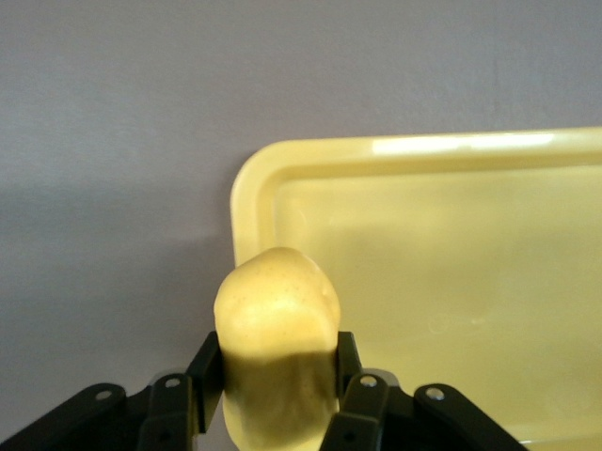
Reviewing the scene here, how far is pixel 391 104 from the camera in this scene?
0.755 feet

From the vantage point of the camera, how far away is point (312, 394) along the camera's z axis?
13.1 centimetres

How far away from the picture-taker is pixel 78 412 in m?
0.10

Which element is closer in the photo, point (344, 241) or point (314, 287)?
point (314, 287)

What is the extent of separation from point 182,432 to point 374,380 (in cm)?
6.0

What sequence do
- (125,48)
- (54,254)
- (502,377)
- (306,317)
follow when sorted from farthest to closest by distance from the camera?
(502,377) → (54,254) → (125,48) → (306,317)

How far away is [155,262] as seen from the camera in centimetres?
24.3

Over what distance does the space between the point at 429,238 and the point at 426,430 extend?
0.16m

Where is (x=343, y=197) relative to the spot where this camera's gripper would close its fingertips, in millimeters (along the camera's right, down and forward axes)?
(37, -83, 77)

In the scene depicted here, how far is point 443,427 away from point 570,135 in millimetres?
213

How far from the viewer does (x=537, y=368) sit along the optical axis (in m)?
0.27

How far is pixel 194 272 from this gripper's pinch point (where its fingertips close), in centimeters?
10.8

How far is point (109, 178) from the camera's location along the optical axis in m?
0.23

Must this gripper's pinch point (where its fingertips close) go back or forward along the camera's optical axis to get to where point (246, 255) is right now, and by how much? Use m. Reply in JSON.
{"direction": "forward", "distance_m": 0.065}

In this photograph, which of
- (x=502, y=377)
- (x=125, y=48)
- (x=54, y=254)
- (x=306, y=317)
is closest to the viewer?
(x=306, y=317)

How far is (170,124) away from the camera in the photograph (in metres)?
0.23

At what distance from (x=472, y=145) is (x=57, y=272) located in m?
0.28

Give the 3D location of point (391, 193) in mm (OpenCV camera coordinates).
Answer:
(58, -24, 242)

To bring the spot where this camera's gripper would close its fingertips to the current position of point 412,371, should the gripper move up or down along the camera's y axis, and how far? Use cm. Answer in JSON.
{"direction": "down", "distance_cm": 4.2}

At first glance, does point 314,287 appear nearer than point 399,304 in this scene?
Yes

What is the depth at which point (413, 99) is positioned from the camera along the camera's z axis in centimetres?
23.0

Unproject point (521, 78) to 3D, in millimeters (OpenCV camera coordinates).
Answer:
(140, -97, 232)

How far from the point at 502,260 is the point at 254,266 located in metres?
0.19

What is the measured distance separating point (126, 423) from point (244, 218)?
0.14m

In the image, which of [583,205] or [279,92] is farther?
[583,205]

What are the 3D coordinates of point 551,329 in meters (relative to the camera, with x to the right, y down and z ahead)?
(0.180, 0.073, 0.263)

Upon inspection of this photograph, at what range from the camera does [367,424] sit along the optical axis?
0.09 meters
